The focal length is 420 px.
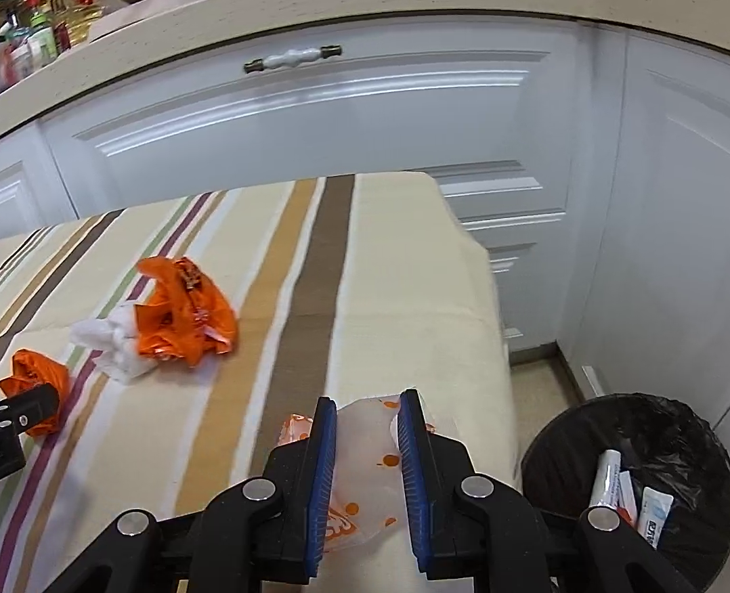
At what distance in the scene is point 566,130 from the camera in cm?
53.0

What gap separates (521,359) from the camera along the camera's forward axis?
0.849 metres

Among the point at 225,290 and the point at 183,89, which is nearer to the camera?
the point at 225,290

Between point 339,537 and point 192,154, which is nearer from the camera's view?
point 339,537

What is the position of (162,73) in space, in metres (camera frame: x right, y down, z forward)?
(-0.255, -0.284, 0.427)

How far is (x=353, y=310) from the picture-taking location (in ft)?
0.782

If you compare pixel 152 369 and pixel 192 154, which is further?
pixel 192 154

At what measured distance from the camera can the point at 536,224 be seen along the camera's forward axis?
0.632m

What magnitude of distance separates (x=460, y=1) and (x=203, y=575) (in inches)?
21.45

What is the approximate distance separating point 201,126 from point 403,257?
374 millimetres

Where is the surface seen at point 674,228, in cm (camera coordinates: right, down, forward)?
(37.3, -8.5, 39.7)

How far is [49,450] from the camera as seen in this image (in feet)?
0.574

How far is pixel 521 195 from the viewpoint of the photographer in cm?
59.8

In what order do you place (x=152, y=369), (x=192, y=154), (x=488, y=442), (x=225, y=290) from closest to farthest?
1. (x=488, y=442)
2. (x=152, y=369)
3. (x=225, y=290)
4. (x=192, y=154)

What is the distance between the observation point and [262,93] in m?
0.469

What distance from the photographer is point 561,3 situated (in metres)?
0.392

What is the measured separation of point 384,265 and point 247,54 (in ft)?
1.159

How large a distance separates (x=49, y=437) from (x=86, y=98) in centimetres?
47.0

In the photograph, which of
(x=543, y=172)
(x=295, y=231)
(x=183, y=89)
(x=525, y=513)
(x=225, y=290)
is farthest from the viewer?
(x=543, y=172)

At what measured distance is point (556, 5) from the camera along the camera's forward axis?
395mm

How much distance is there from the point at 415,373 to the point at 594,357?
0.599 meters

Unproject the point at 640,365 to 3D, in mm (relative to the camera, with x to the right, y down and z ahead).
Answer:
(403, 99, 508)

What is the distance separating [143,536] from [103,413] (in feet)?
0.568
